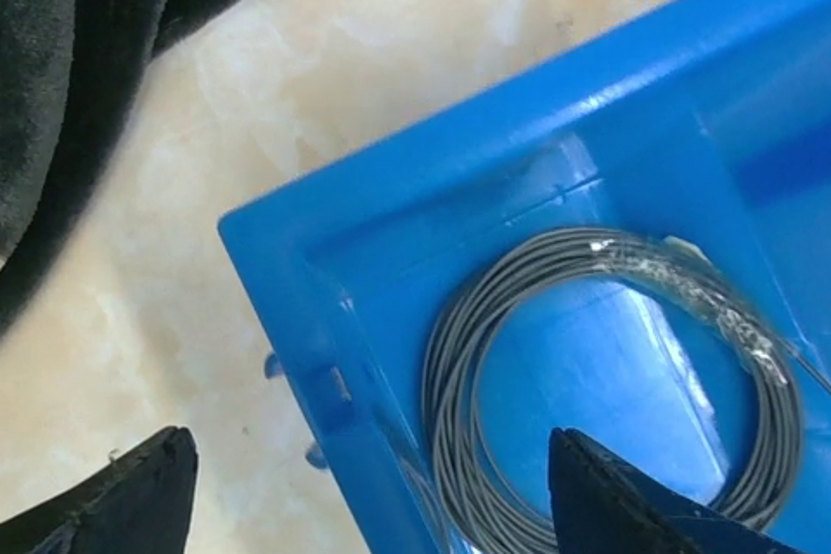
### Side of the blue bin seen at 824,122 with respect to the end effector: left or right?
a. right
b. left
a

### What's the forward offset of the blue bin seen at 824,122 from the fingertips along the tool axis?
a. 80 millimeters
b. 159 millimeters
a

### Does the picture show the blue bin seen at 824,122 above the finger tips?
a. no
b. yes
b

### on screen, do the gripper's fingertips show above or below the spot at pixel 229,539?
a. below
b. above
b

